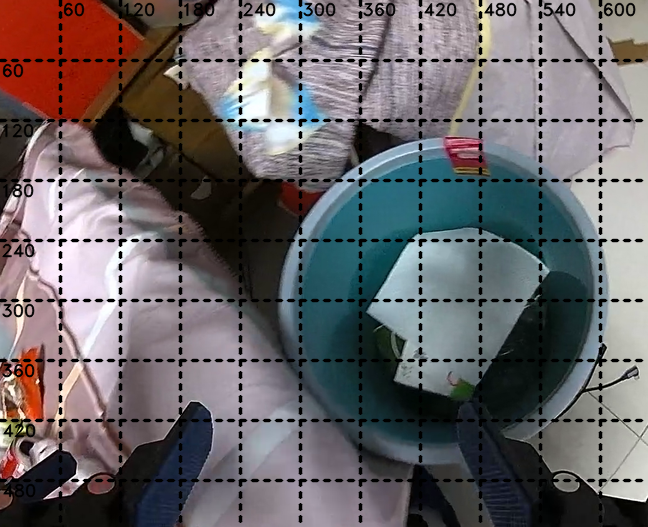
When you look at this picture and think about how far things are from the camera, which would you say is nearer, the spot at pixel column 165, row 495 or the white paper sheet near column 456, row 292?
The spot at pixel column 165, row 495.

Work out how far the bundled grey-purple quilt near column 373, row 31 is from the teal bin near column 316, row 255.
About 20.0 cm.

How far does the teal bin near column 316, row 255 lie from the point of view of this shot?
About 31.5 cm.

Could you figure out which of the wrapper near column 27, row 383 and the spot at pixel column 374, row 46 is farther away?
The wrapper near column 27, row 383.

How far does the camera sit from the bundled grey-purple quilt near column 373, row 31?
About 28.0 cm.

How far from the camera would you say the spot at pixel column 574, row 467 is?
About 46.3 cm.

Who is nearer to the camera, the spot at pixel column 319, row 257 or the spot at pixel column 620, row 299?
The spot at pixel column 319, row 257.

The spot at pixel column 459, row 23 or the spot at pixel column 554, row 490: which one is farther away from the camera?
The spot at pixel column 459, row 23.

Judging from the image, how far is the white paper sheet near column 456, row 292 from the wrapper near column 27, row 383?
About 47.2 cm.

